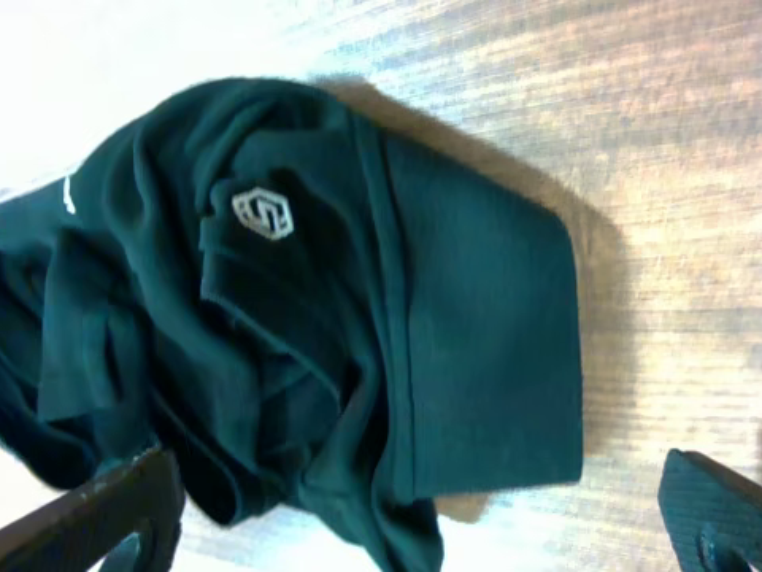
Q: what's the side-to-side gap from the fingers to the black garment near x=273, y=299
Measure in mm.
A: 49 mm left.
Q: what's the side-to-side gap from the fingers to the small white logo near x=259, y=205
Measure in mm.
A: 56 mm left.
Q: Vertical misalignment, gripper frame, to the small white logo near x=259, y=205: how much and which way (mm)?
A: 26 mm up.
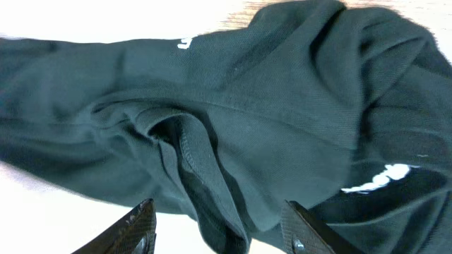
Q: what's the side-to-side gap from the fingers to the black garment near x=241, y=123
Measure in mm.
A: 12 mm right.
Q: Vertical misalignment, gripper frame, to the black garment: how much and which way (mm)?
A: 7 mm up.
